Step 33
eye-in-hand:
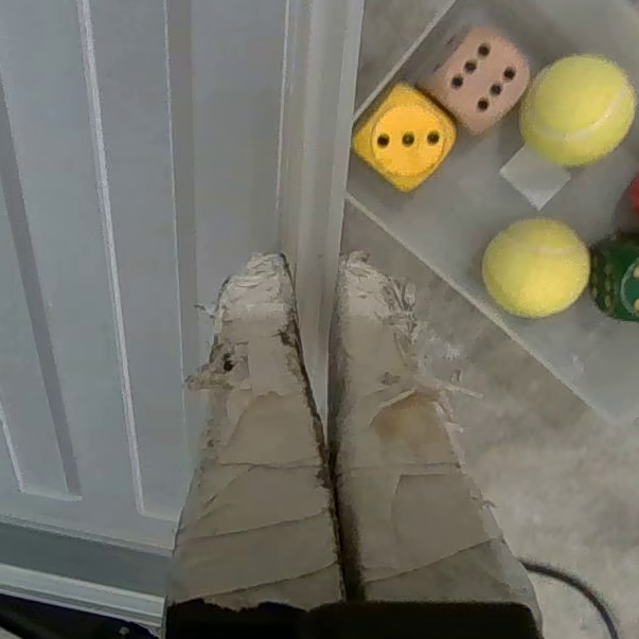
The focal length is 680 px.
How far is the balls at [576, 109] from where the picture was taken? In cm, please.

38.8 cm

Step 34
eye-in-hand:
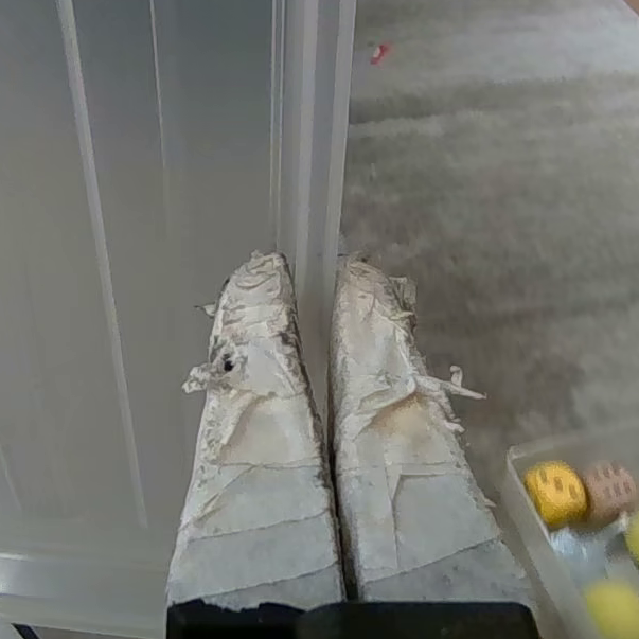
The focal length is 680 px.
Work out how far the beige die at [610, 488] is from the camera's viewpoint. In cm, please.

66.9 cm

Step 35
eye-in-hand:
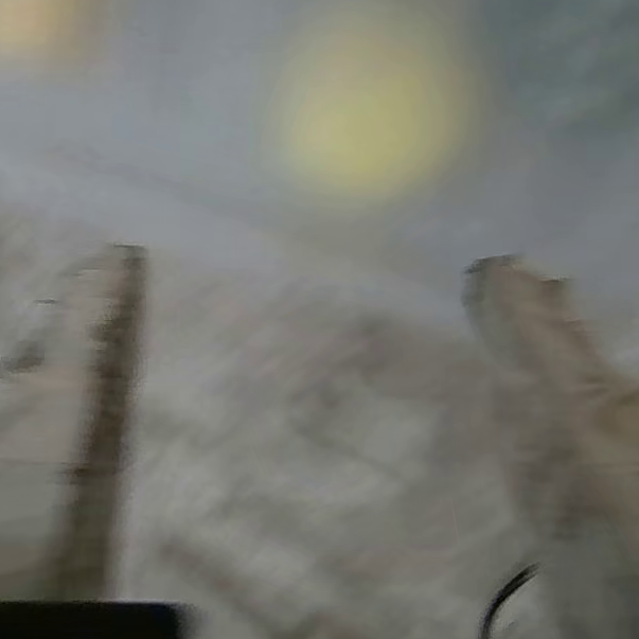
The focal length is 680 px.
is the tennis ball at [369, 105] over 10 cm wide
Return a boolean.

False

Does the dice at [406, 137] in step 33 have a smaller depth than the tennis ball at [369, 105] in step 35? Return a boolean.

False

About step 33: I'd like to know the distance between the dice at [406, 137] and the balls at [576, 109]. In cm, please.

9.6 cm

